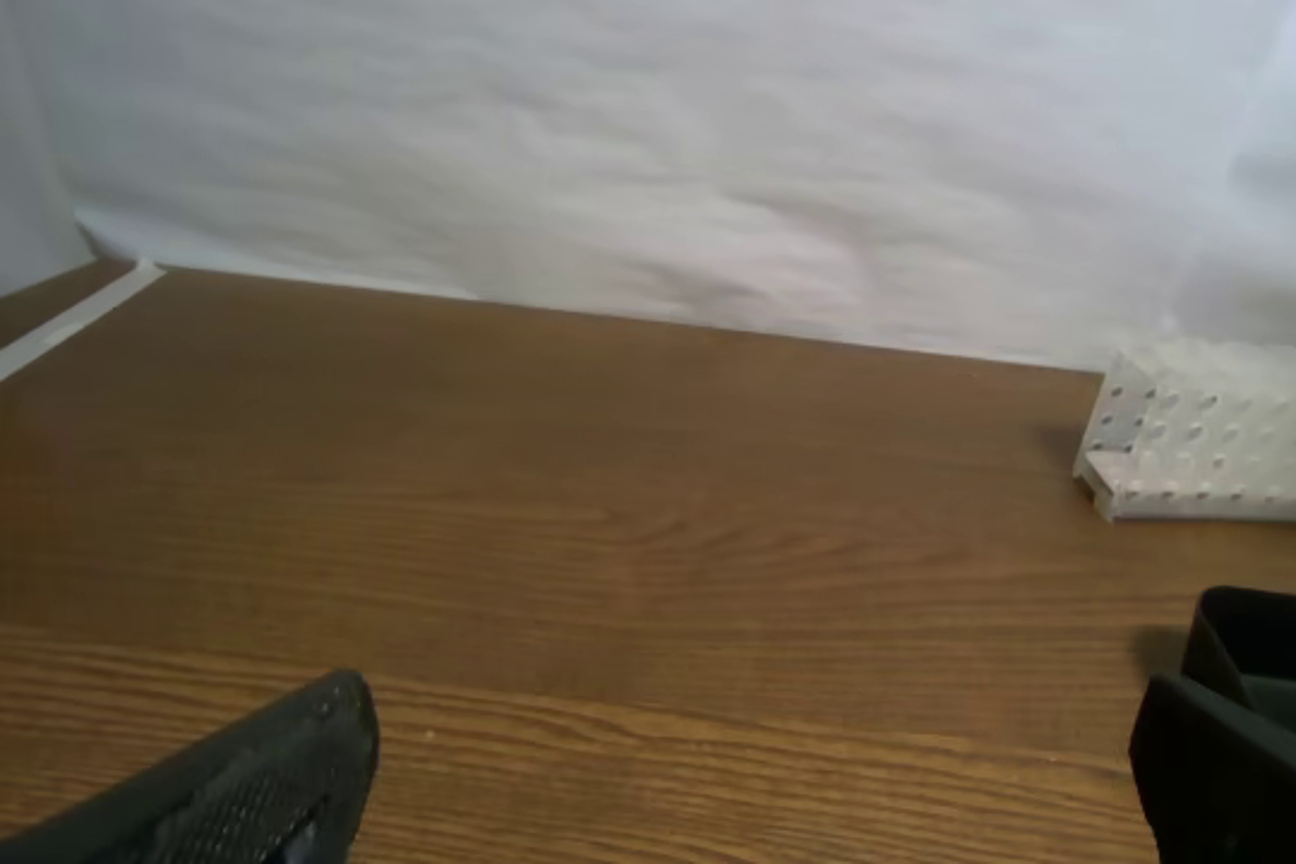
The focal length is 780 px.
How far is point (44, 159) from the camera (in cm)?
61.1
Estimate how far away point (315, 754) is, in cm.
8.7
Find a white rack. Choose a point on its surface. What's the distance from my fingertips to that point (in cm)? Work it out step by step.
Where the fingertips would meet: at (750, 722), depth ≈ 9.6 cm
White rack: at (1242, 430), depth ≈ 43.9 cm
Ahead = object depth − fingertip depth = 43.9 − 9.6 = 34.3 cm
Right of the fingertips ≈ 28.0 cm
Down from the fingertips ≈ -3.8 cm
Distance = √(ahead² + right² + down²) = √(34.3² + 28.0² + (-3.8)²) = 44.4 cm
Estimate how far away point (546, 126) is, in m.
0.573
